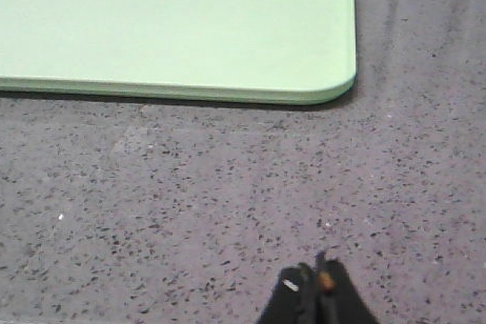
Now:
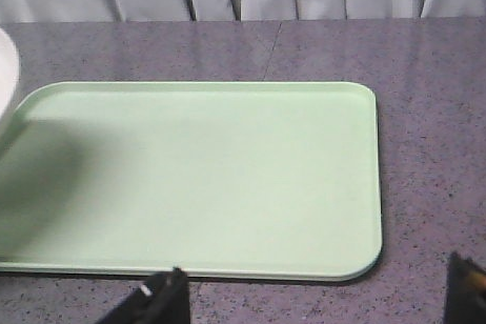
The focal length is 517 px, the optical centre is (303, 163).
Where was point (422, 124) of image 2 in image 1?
[403, 12]
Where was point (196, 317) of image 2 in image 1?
[134, 127]
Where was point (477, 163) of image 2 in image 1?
[462, 37]
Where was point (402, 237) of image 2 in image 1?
[380, 80]
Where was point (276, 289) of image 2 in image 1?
[232, 111]
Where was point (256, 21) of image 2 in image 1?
out of view
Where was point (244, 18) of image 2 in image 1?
out of view
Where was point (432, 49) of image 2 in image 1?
out of view
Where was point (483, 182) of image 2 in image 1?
[469, 48]
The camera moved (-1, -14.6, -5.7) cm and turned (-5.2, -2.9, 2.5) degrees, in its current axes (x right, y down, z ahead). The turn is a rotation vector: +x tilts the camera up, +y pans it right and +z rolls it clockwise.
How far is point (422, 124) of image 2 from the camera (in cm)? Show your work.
In image 1: (403, 12)
Lens distortion: small
Without the rotation = (403, 12) rotated by (5.2, 2.9, -2.5) degrees = (426, -48)
Parallax in y = -48 − 124 = -172 px
Pixels from centre = -48 − 163 = -211 px
Depth = (focal length × move down − pixels from centre × move ahead) / parallax = (517 × (-14.6) − (-211) × (-5.7)) / (-172) = (-7548.2 − 1202.7) / (-172) = -8750.9 / (-172) = 50.9 cm
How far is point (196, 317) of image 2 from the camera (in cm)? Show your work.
In image 1: (134, 127)
Lens distortion: small
Without the rotation = (134, 127) rotated by (5.2, 2.9, -2.5) degrees = (159, 87)
Parallax in y = 87 − 317 = -230 px
Pixels from centre = 87 − 163 = -76 px
Depth = (focal length × move down − pixels from centre × move ahead) / parallax = (517 × (-14.6) − (-76) × (-5.7)) / (-230) = (-7548.2 − 433.2) / (-230) = -7981.4 / (-230) = 34.7 cm
